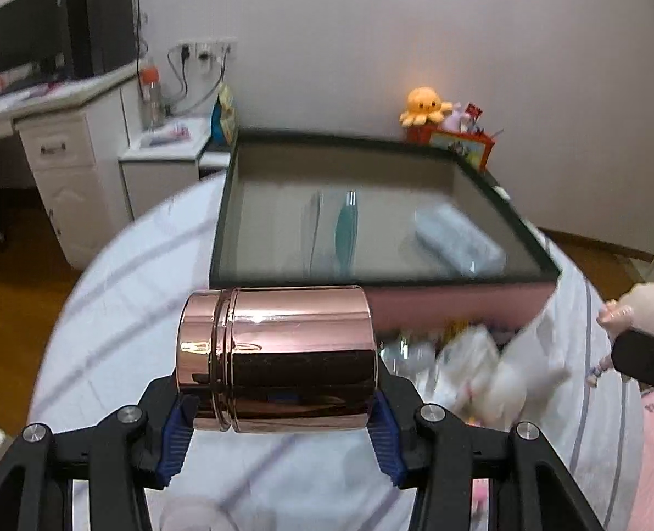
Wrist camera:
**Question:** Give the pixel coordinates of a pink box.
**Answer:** (450, 301)

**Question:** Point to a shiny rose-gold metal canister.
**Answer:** (277, 358)

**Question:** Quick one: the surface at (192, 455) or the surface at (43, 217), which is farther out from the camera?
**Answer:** the surface at (43, 217)

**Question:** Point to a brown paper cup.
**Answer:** brown paper cup not found

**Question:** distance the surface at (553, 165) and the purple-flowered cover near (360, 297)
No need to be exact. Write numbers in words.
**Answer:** not visible

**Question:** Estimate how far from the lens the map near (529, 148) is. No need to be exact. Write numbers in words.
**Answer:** not found

